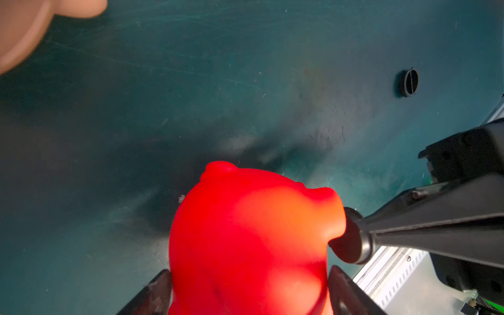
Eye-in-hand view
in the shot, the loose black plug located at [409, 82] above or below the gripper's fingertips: above
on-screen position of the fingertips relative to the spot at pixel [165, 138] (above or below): below
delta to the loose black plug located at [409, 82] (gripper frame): right by 0.21 m, up by 0.07 m and forward by 0.20 m
